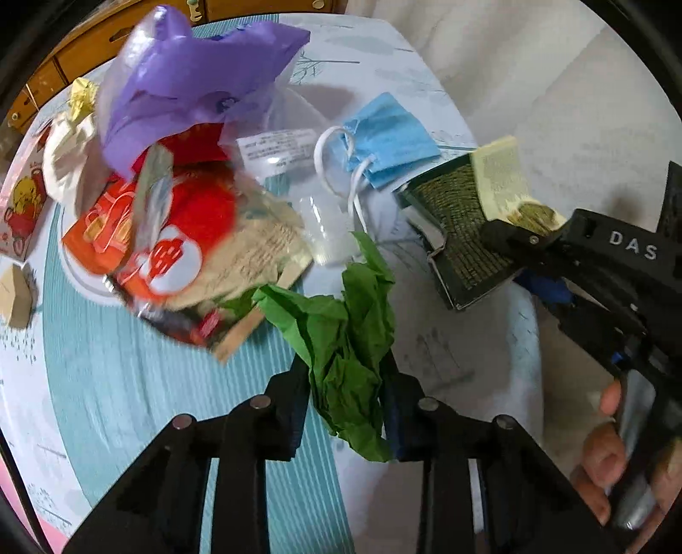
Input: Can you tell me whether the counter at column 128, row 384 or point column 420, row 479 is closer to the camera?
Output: the counter at column 128, row 384
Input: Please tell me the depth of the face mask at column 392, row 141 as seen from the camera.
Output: 0.160 m
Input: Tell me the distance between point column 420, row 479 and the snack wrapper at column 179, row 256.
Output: 0.189 m
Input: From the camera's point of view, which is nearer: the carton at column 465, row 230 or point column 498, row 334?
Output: the carton at column 465, row 230
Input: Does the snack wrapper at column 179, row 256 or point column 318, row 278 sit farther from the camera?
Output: point column 318, row 278
